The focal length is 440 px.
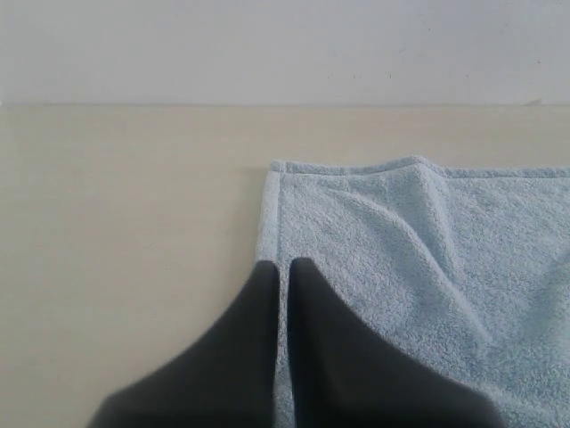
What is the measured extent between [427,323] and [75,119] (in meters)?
0.56

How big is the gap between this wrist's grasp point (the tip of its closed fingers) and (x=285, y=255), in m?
0.27

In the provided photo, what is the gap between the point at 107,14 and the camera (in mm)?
604

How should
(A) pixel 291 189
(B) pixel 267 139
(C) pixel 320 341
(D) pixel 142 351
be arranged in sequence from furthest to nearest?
1. (B) pixel 267 139
2. (A) pixel 291 189
3. (D) pixel 142 351
4. (C) pixel 320 341

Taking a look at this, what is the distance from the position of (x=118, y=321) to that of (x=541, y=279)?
1.100 feet

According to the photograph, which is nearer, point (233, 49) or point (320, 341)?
point (320, 341)

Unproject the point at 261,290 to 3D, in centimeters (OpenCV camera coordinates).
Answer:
(-0.5, 2.1, 9.6)

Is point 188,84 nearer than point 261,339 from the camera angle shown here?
No

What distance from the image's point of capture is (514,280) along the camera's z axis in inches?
14.07

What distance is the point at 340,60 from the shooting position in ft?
2.10

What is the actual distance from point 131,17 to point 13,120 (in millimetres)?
233

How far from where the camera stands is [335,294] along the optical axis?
9.4cm

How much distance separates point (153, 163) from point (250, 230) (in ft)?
0.60

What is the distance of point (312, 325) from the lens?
81 mm

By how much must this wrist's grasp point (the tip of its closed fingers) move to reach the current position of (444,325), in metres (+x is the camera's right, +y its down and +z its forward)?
(0.116, 0.064, 0.201)

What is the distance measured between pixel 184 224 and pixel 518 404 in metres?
0.31

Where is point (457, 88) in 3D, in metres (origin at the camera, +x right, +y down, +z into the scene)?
(0.261, -0.158, 0.662)

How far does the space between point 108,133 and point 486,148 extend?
0.50 m

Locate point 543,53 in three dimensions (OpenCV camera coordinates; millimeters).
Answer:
(369, -200, 628)

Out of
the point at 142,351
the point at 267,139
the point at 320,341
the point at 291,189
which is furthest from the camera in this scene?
the point at 267,139

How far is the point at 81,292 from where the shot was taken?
361 mm

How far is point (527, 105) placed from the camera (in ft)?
2.19

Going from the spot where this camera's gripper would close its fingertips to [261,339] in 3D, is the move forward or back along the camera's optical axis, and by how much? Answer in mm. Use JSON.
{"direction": "back", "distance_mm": 44}

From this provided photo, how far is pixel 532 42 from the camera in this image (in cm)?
61.9

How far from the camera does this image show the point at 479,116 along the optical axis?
0.64 metres

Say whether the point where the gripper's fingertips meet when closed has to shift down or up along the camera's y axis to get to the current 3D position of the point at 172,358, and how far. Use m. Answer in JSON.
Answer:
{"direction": "down", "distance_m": 0.082}

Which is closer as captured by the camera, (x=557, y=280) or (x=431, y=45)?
(x=557, y=280)
